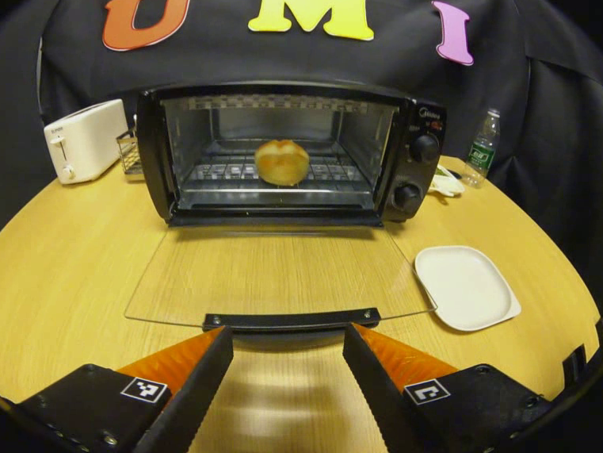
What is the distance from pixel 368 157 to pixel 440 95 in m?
0.543

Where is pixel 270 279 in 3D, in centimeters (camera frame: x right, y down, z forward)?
(-3.1, 6.2, 25.3)

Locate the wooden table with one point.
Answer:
[51,266]

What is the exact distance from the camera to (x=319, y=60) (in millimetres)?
506

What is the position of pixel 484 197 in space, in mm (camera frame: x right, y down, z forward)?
(394, -68, 438)

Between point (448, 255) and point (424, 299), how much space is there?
0.309 feet

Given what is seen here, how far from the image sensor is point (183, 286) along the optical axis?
23.3 centimetres

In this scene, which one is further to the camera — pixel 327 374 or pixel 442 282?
pixel 442 282

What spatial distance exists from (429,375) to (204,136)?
429mm

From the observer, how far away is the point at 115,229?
0.285 metres

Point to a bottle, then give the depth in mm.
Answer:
(482,147), 404 mm

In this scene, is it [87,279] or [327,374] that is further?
[87,279]

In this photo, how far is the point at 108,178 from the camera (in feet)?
1.280

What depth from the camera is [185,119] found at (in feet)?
0.887

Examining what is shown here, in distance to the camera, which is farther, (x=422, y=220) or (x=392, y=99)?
(x=422, y=220)

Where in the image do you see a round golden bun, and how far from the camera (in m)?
[281, 162], 0.282 m

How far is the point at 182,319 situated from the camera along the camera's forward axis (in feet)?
0.665

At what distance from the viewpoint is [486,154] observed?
408mm

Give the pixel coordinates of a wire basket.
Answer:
(129, 152)

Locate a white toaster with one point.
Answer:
(85, 140)

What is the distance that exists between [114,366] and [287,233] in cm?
26.0

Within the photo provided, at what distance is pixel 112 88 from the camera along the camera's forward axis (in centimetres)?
43.9

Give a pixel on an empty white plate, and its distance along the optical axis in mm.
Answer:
(466, 297), 238 mm
